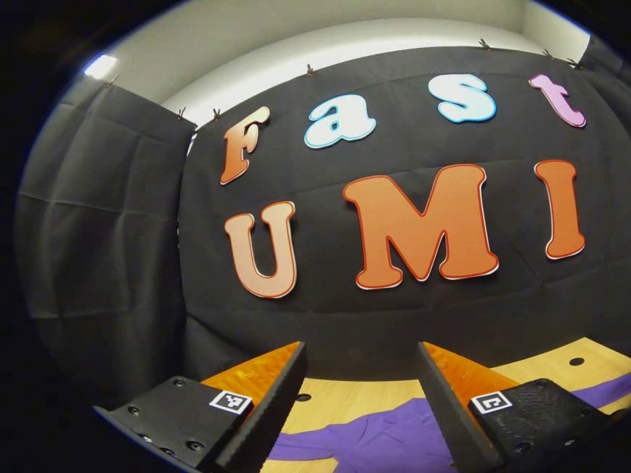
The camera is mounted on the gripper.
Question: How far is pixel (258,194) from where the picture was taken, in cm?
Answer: 78

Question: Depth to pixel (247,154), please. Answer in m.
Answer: 0.85

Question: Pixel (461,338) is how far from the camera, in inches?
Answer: 19

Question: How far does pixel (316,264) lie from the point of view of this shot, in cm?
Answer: 66

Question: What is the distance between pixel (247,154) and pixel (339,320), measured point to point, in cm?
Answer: 75

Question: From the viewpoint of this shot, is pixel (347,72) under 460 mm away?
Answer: nope

